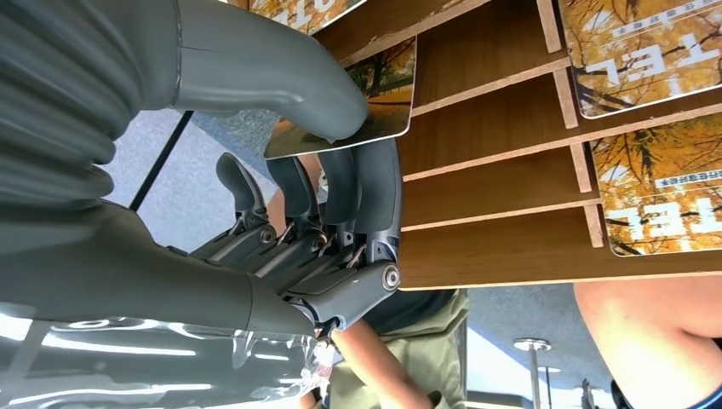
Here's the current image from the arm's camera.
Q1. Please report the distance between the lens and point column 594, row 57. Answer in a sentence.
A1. It's roughly 9.5 cm from the lens.

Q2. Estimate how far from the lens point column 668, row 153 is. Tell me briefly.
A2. Close to 11.2 cm.

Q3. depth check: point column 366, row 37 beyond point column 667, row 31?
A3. yes

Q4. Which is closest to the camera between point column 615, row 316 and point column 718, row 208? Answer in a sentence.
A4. The nearer one is point column 718, row 208.

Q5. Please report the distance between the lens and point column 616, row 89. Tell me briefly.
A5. Depth: 9.1 cm.

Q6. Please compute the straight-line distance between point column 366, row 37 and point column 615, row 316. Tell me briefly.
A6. Roughly 36.7 cm in a straight line.

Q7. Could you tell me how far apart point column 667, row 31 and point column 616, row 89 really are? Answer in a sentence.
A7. It's about 1.6 cm.

